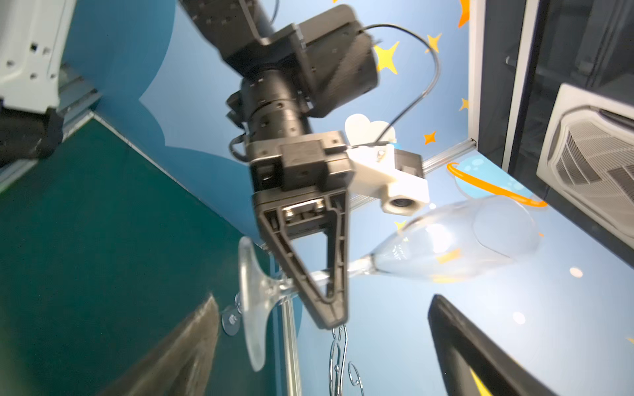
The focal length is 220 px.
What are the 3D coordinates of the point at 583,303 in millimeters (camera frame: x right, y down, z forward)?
(591, 257, 499)

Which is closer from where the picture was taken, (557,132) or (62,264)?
(62,264)

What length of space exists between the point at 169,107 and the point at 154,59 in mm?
110

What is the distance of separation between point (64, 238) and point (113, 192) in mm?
124

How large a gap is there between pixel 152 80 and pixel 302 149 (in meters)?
0.610

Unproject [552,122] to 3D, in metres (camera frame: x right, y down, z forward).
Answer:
(1.928, -0.444, 1.833)

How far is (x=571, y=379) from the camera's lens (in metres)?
0.446

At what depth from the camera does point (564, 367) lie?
0.459m

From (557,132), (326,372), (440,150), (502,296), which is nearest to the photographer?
(502,296)

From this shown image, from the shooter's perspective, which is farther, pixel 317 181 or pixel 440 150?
pixel 440 150

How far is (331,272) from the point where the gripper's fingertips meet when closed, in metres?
0.052

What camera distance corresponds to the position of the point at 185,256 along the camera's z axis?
561 millimetres

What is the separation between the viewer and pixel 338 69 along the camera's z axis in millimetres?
186

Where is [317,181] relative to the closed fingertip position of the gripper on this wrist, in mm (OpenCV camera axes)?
(0, -50, 57)

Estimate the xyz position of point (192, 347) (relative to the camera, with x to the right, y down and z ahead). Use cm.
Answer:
(-4.4, 5.5, 7.8)

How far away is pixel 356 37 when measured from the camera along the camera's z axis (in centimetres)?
18.8

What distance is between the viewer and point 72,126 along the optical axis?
45.0 centimetres

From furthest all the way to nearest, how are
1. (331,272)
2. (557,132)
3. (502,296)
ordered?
(557,132) > (502,296) > (331,272)

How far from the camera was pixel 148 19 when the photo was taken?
1.574 ft

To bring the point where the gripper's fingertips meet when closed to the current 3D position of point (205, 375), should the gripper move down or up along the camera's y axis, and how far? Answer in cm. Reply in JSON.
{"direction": "down", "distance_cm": 1.9}

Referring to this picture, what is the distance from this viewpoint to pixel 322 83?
190 millimetres

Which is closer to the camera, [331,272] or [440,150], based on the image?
[331,272]

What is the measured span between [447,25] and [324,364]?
966 millimetres

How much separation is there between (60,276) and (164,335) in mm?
197

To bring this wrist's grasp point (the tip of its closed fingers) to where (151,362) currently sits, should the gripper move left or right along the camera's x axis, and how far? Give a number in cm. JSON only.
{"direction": "left", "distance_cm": 4.6}

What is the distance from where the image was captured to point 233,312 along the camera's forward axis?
24.51 inches

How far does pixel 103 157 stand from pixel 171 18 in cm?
31.9
